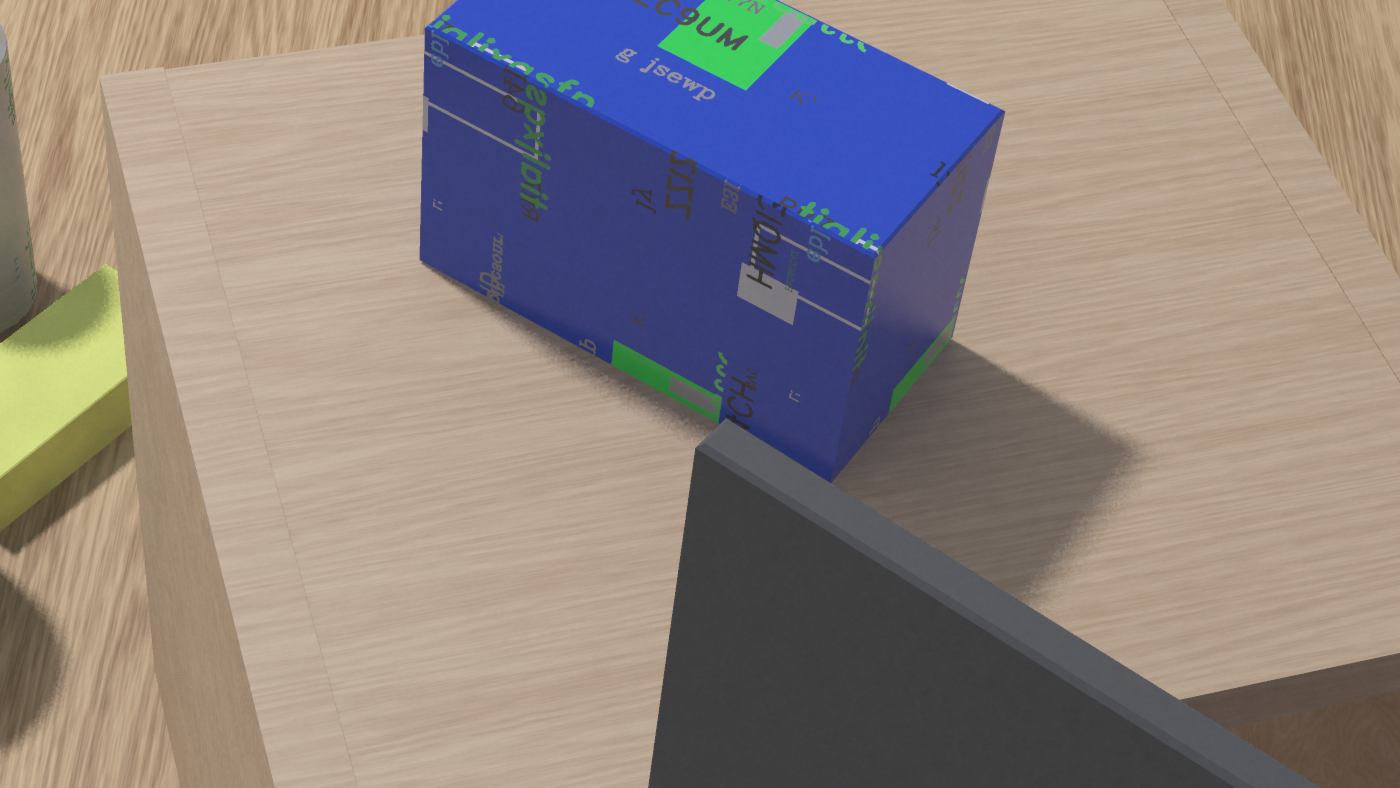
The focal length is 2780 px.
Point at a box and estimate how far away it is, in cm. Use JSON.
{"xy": [708, 201], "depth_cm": 65.2}
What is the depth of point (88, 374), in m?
1.025
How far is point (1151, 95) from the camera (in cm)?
80.2
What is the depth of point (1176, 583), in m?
0.682
